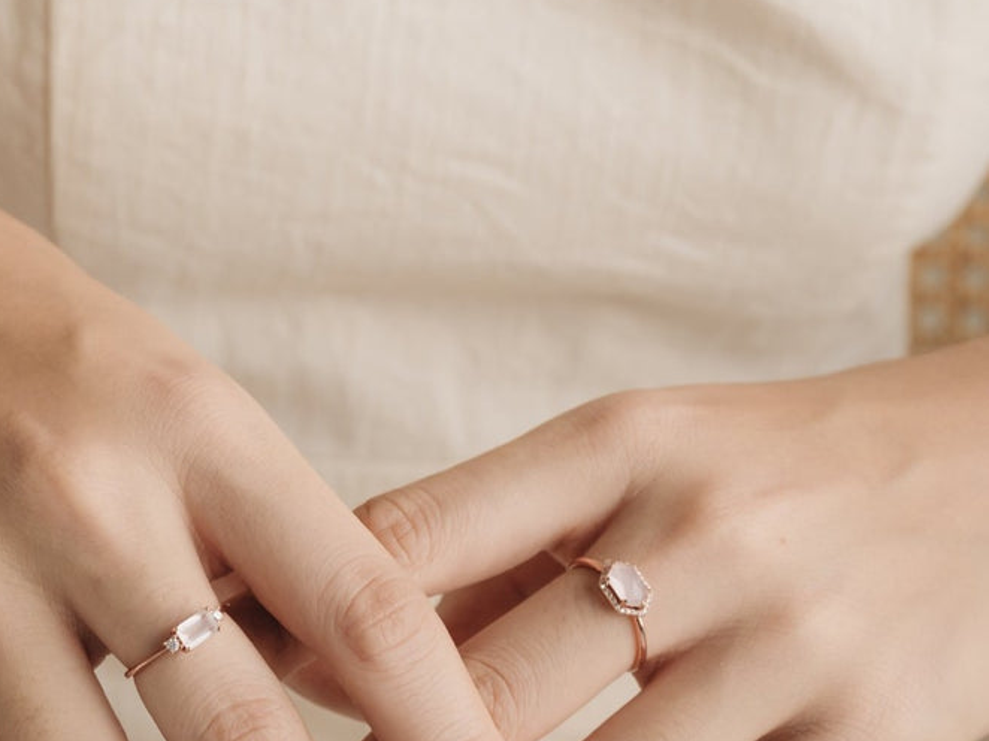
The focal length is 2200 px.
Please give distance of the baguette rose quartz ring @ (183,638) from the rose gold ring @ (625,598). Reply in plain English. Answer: roughly 7.2 cm
